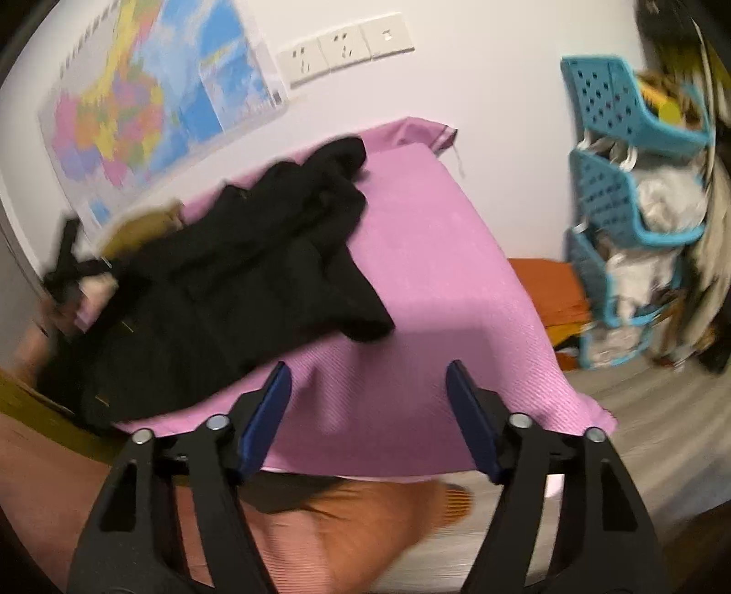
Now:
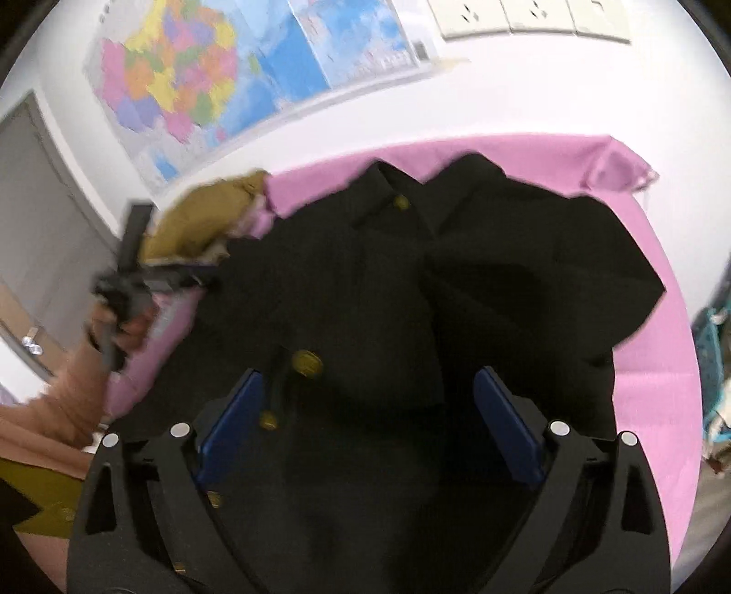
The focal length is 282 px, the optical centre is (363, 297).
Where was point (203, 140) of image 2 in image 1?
[134, 183]
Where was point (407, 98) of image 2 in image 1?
[272, 131]
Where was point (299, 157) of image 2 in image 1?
[204, 186]
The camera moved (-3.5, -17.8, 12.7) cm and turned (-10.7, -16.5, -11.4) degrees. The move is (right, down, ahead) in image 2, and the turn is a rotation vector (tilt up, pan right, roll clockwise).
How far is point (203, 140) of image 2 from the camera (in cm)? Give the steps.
Match in image 1: (134, 183)
Lens distortion: too large to triangulate
Depth by eye: about 45.1 cm
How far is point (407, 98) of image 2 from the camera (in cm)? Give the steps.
Match in image 1: (272, 131)
Lens distortion: too large to triangulate
Depth by eye: about 31.8 cm
